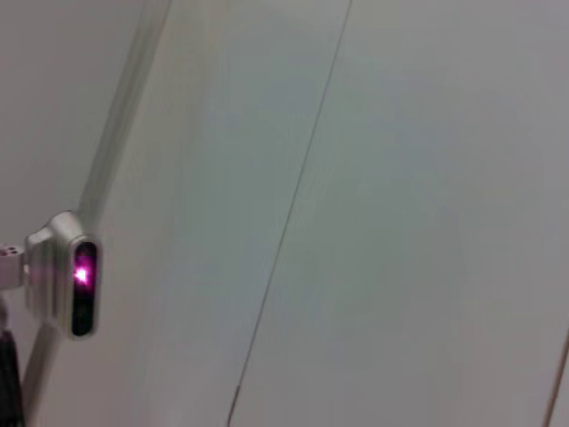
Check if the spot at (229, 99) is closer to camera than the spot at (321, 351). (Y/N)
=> N.
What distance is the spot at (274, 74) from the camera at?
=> About 79.7 cm.
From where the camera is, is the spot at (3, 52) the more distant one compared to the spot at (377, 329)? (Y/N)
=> Y.
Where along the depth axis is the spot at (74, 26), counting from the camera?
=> About 115.0 cm.
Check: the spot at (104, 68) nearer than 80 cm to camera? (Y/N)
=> N.
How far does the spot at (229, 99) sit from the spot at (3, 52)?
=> About 57.2 cm.
